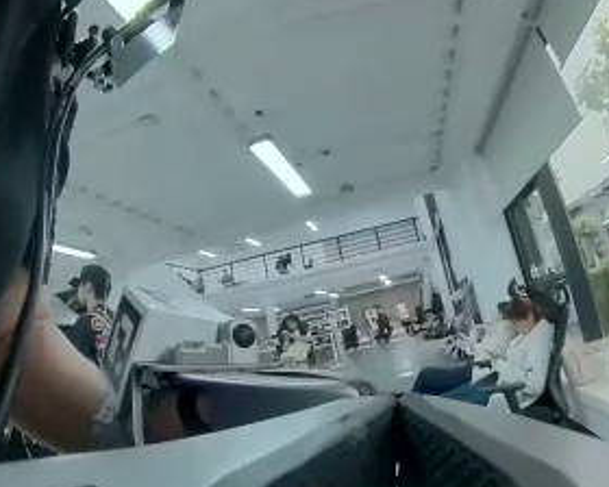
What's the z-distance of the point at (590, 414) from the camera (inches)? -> Looks like 52.0in.
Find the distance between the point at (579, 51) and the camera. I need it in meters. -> Maybe 1.079m.
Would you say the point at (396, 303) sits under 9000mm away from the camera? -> yes
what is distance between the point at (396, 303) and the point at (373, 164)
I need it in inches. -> Just about 77.3in.
